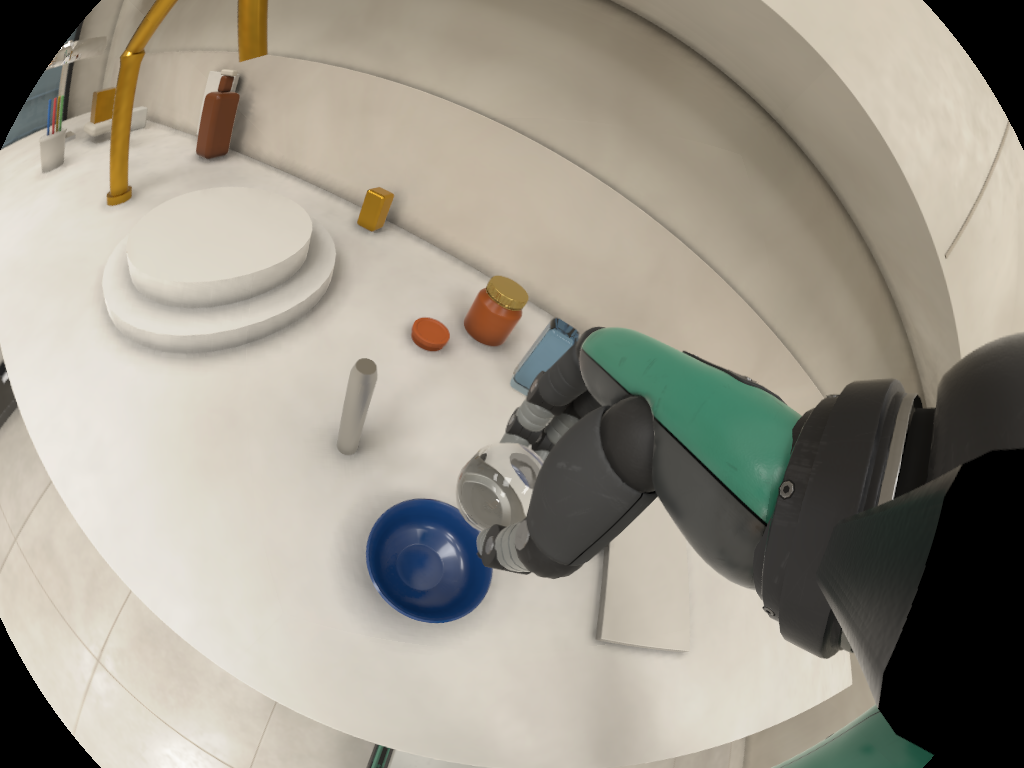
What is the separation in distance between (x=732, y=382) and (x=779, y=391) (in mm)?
958

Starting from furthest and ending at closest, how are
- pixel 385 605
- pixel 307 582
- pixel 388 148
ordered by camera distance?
pixel 388 148 > pixel 385 605 > pixel 307 582

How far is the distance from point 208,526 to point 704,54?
999mm

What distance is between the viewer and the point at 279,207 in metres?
0.431

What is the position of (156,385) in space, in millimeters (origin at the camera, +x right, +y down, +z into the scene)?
(-401, 2, 231)

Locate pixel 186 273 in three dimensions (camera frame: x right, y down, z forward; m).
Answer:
(-0.396, -0.134, 0.261)

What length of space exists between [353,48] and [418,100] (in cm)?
25.9

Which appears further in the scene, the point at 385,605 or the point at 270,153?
the point at 270,153

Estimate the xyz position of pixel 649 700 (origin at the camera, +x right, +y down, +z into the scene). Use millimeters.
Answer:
(175, 402, 271)

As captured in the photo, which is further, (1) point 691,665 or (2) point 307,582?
(1) point 691,665

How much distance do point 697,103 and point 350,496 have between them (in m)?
0.851

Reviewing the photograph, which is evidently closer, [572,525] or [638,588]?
[572,525]

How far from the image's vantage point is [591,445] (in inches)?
3.79

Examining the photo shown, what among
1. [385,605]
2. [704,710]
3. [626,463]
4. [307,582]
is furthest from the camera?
[704,710]

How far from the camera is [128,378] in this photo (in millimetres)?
208

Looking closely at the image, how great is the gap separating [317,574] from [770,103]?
3.184 feet

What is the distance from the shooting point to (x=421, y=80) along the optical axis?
0.500 m

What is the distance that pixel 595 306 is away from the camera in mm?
745

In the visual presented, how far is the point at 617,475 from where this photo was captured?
9.3 cm

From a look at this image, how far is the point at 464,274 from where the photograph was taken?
2.329 feet

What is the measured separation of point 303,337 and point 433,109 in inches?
21.46

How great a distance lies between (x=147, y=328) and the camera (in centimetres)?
22.9

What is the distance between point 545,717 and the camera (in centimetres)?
22.5
